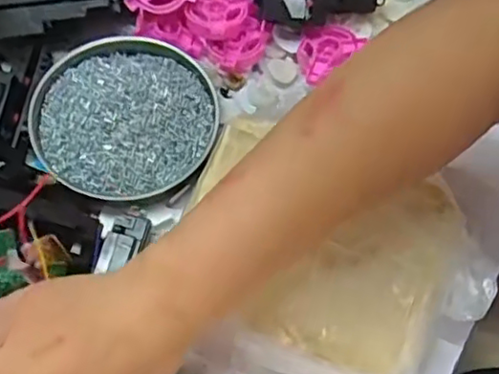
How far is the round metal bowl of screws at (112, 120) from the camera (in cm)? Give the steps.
Endpoints: (27, 120), (219, 120)
Physical span: about 14.2 cm
Span in the image = 219 - 27 = 192 px
Focal length: about 630 px
Distance from the camera = focal length * physical span / span in the image = 630 * 14.2 / 192 = 46.6 cm
